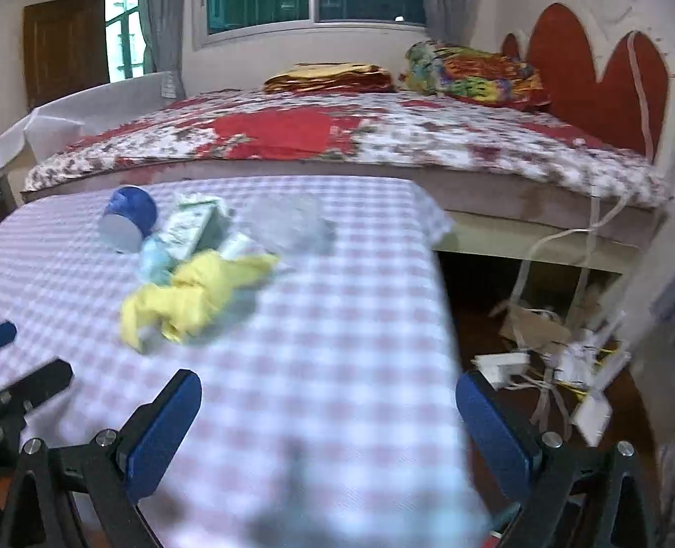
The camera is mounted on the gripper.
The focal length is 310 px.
Question: Need the closer of the point at (x=377, y=340) and the point at (x=377, y=208) to the camera.
A) the point at (x=377, y=208) B) the point at (x=377, y=340)
Answer: B

Question: What margin of depth does the point at (x=115, y=78) have over the point at (x=189, y=167)?
A) 1252mm B) 587mm
Answer: A

Question: Which is the closer of the two, the point at (x=414, y=315) or the point at (x=359, y=164)?
A) the point at (x=414, y=315) B) the point at (x=359, y=164)
Answer: A

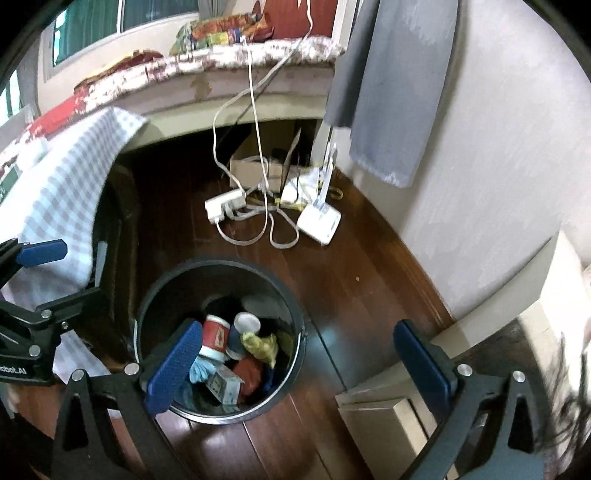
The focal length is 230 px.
Question: Need the closer of the point at (x=418, y=178) and the point at (x=369, y=165) to the camera.
A) the point at (x=369, y=165) B) the point at (x=418, y=178)
Answer: A

Question: What margin of depth does the point at (x=429, y=270) have over the point at (x=287, y=387)?
A) 192mm B) 322mm
Answer: B

Question: Which is the closer of the two, the point at (x=246, y=86) or the point at (x=302, y=445)?
A) the point at (x=246, y=86) B) the point at (x=302, y=445)
Answer: B

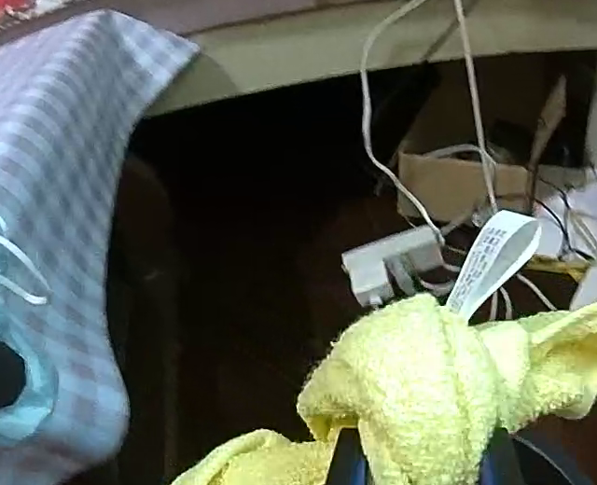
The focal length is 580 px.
Question: Need the closer of the point at (x=383, y=360) and the point at (x=400, y=209) to the camera.
A) the point at (x=383, y=360) B) the point at (x=400, y=209)
Answer: A

Question: What margin of depth does the point at (x=217, y=343) have over the point at (x=506, y=352)?
A) 1035mm B) 1649mm C) 650mm
Answer: C

Question: Which is the closer of the two, the point at (x=112, y=483) or the point at (x=56, y=444)?
A) the point at (x=112, y=483) B) the point at (x=56, y=444)
Answer: B

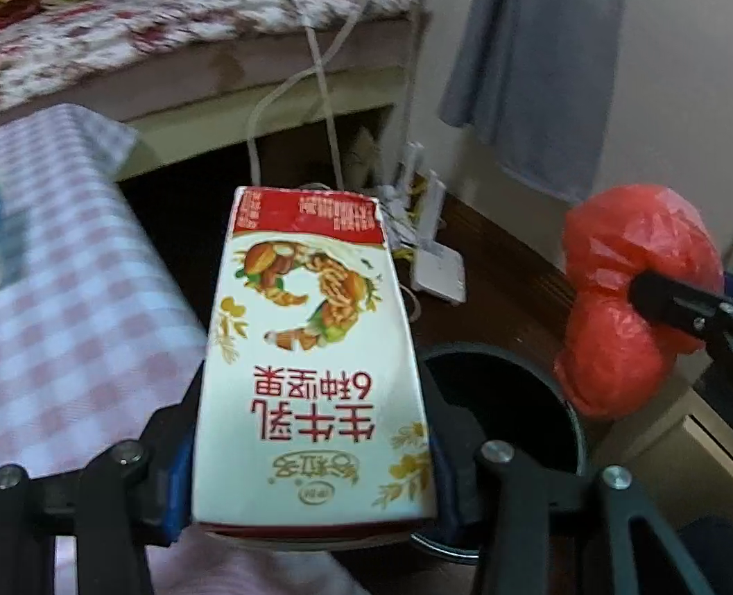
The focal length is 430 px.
Question: Need the closer of the point at (x=167, y=261) and the point at (x=474, y=473) to the camera.
A) the point at (x=474, y=473) B) the point at (x=167, y=261)
Answer: A

Question: What margin of depth does the point at (x=392, y=86) have over the point at (x=181, y=480)?
A) 790mm B) 465mm
Answer: A

Question: Which is the closer of the two, the point at (x=64, y=20) or the point at (x=375, y=507)?
A) the point at (x=375, y=507) B) the point at (x=64, y=20)
Answer: A

